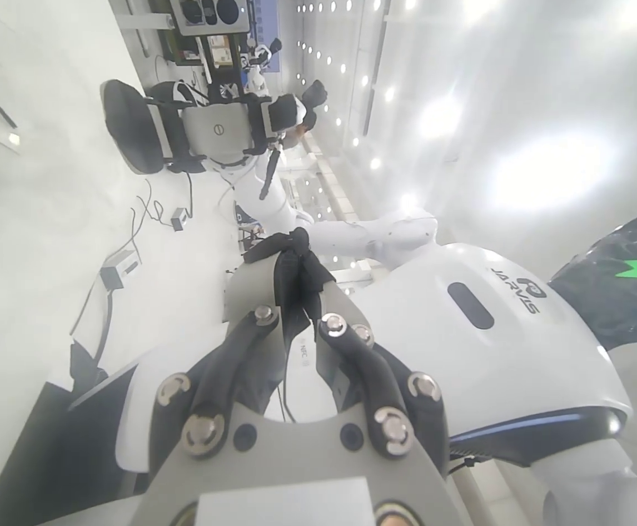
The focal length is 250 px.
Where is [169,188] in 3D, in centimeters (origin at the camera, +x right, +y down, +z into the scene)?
(-135.2, -66.8, 214.5)

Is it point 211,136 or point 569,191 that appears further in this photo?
point 569,191

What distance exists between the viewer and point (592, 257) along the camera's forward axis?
425mm

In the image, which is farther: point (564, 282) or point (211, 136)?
point (564, 282)

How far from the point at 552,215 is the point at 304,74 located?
6.001 metres

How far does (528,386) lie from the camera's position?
275 mm

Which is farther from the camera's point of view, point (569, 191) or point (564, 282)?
point (569, 191)

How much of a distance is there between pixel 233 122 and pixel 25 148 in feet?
0.715

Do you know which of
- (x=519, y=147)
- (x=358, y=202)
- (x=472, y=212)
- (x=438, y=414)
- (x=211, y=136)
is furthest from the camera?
(x=358, y=202)

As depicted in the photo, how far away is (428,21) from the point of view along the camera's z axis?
4102mm

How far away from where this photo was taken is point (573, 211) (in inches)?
126.84

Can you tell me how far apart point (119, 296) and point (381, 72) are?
6110 mm

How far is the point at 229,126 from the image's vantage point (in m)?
0.217

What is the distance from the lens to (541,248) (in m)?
3.574

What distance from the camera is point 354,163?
20.645 ft

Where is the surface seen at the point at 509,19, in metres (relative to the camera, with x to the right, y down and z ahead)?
(2.437, -3.131, 3.312)

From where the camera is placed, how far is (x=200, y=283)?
2536 millimetres

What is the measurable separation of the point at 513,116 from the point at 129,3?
14.422ft

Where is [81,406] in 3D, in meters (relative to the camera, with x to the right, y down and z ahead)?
(-0.492, 0.297, 0.488)

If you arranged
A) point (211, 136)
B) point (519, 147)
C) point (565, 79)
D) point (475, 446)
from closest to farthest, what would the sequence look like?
1. point (211, 136)
2. point (475, 446)
3. point (565, 79)
4. point (519, 147)

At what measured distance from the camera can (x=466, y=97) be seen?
393.0 centimetres

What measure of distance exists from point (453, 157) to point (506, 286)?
15.859 feet

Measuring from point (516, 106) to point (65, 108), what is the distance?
185.75 inches
